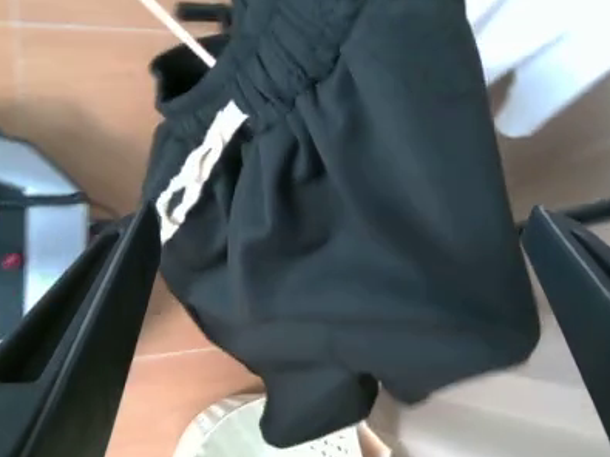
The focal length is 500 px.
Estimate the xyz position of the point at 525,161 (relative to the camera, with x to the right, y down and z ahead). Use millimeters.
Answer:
(359, -110, 816)

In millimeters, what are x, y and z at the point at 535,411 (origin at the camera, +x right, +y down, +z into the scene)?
(375, 298, 800)

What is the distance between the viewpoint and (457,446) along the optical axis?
0.95 m

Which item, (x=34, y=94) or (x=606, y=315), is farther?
(x=34, y=94)

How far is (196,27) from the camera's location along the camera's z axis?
1.33 metres

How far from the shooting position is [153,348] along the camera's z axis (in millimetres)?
1171

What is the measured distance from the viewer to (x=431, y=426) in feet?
3.47

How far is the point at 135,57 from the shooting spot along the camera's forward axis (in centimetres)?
128.6

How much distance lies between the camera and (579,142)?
2.358 feet

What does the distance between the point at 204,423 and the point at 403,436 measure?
0.46 meters

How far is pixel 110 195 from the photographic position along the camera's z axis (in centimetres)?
120.8

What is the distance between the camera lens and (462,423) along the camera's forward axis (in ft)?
3.21

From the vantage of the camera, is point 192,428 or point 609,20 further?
point 192,428

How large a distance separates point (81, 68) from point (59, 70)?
0.162ft

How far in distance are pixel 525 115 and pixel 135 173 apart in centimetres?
91.5

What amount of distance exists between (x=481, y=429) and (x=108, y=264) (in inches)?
37.83

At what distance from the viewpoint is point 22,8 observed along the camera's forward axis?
3.971ft

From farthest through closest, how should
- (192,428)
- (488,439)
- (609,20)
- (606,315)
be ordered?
(192,428)
(488,439)
(609,20)
(606,315)

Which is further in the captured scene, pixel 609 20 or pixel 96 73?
pixel 96 73

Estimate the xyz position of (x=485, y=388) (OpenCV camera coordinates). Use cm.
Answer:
(32.9, 29.2, 90.0)

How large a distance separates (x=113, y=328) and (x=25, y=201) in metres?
0.95

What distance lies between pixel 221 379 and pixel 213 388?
0.03 meters

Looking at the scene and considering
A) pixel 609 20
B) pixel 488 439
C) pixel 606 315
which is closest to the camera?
pixel 606 315
